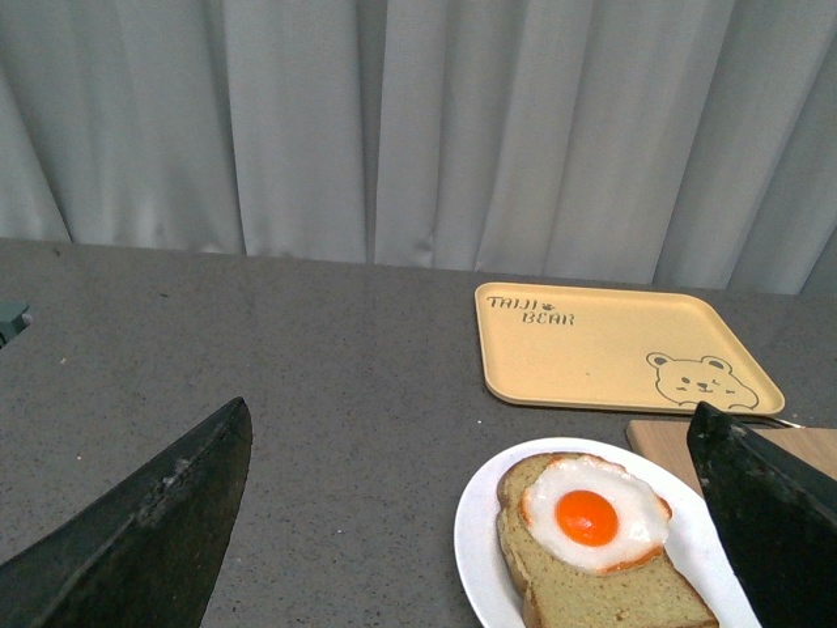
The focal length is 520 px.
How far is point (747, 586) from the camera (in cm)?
8.4
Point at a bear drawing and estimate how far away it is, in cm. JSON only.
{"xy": [708, 380], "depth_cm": 56.5}
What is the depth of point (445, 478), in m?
0.43
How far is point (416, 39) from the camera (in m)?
0.57
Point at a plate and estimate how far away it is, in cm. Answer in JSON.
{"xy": [484, 559], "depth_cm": 34.7}
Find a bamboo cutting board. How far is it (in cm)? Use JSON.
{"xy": [658, 441], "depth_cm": 46.8}
